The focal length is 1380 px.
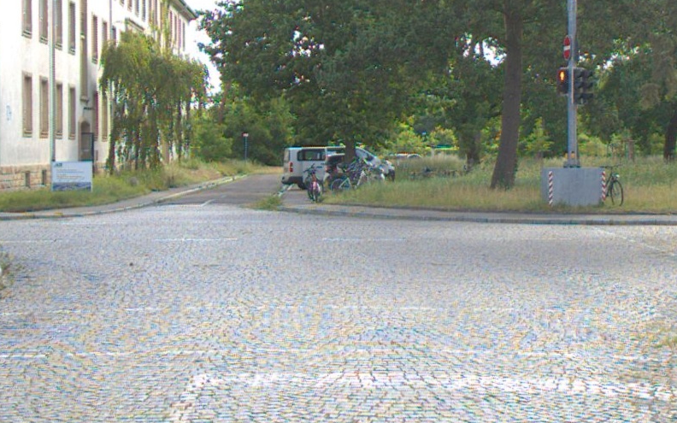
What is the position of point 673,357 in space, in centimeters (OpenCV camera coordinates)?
(262, 109, 1075)

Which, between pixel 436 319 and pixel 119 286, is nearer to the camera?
pixel 436 319

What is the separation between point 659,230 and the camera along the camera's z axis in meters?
26.5

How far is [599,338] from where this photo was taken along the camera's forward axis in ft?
37.9

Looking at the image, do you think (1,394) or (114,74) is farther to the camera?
(114,74)

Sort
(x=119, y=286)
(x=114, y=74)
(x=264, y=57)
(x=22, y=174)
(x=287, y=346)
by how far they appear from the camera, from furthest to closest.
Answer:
1. (x=114, y=74)
2. (x=264, y=57)
3. (x=22, y=174)
4. (x=119, y=286)
5. (x=287, y=346)

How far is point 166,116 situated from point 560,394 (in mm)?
56546

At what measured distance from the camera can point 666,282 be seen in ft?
54.2

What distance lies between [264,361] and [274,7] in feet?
140

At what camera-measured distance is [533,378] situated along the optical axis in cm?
957

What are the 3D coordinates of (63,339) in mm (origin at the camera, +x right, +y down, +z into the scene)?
(-2299, 1021, 11731)

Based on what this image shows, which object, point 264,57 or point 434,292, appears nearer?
point 434,292

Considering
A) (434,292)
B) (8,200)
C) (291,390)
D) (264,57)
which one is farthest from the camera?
(264,57)

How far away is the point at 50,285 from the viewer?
16.7m

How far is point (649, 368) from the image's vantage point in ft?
33.2

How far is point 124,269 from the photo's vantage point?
18.6m

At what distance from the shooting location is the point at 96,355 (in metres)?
10.7

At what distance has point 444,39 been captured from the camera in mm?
37888

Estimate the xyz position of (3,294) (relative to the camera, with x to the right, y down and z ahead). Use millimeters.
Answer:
(-3767, 885, 15779)

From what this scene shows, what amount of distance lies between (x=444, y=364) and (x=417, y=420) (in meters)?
2.13

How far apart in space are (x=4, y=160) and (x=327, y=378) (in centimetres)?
3935

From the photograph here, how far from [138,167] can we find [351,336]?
5568 cm

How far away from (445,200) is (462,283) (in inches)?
811
